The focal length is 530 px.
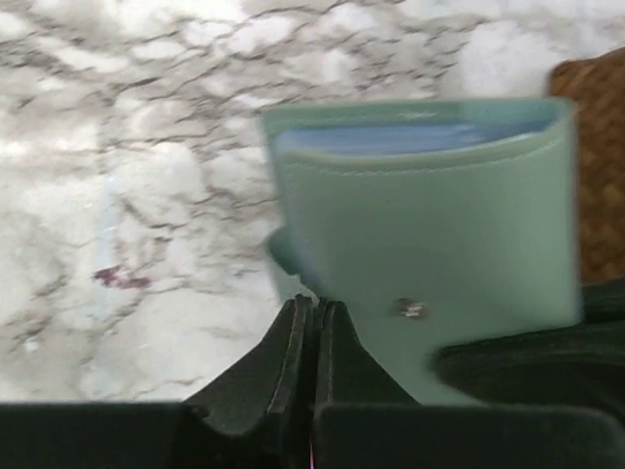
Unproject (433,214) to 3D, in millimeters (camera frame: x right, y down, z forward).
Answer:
(27, -4, 117)

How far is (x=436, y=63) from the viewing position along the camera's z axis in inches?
10.87

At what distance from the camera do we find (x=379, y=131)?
127 millimetres

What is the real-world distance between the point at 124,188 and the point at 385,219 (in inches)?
6.69

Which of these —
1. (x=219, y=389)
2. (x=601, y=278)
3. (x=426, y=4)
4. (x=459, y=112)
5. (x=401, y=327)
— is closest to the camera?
(x=219, y=389)

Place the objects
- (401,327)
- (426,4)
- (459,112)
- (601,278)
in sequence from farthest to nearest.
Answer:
(426,4)
(601,278)
(401,327)
(459,112)

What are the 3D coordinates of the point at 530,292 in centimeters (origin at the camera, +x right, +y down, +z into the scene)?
(5.3, 1.4, 12.5)

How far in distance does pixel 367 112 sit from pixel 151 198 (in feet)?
0.499

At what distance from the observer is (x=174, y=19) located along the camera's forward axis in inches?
9.92

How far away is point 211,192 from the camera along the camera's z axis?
261mm

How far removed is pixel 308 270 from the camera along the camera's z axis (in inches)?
5.57

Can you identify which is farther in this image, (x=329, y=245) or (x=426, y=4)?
(x=426, y=4)

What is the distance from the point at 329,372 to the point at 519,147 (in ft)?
0.192

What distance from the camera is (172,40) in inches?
9.94

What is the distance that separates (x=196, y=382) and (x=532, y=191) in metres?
0.206

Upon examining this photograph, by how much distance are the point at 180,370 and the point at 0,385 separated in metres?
0.081

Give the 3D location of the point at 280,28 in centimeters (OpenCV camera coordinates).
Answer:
(-1.6, -10.1, 26.1)

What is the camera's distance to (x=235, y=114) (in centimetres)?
26.0

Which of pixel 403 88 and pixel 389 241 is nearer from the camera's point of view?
pixel 389 241

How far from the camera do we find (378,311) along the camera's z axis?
0.141m

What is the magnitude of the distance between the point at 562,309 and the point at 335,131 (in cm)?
7.3

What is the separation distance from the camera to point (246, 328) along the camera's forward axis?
10.55 inches

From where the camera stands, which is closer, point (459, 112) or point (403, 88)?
point (459, 112)
